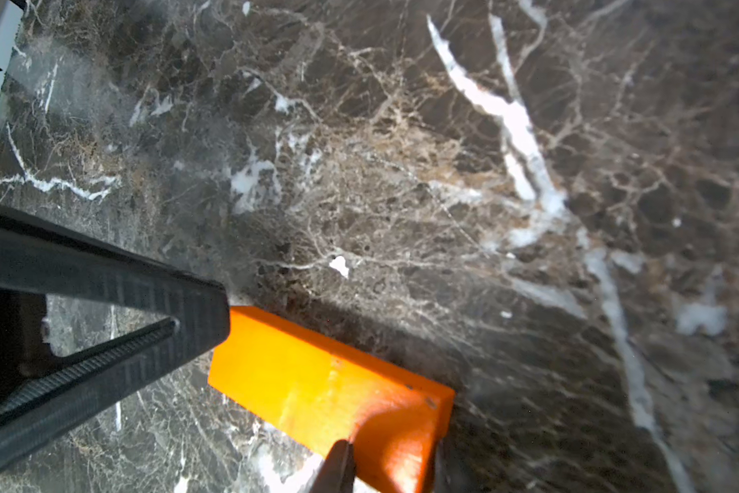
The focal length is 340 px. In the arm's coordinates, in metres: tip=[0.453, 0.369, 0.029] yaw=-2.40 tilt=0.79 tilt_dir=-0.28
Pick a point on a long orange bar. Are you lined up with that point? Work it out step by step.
Long orange bar: at (304, 381)
Spot straight below the gripper: (390, 454)
Error right in the picture ~ -0.028 m
Error up in the picture ~ 0.016 m
Picture right, in the arm's axes = (cos(yaw), sin(yaw)) = (cos(-2.40), sin(-2.40)) = (-0.737, -0.675)
Picture up, in the arm's axes = (-sin(yaw), cos(yaw)) = (0.675, -0.737)
Move = error right * picture right + error up * picture up = -0.028 * (-0.737, -0.675) + 0.016 * (0.675, -0.737) = (0.031, 0.007) m
New position = tip + move = (0.453, 0.369) + (0.031, 0.007) = (0.484, 0.376) m
Distance to move = sqrt(0.031**2 + 0.007**2) = 0.032 m
Lined up (within 0.02 m)? 0.032 >= 0.02, so no
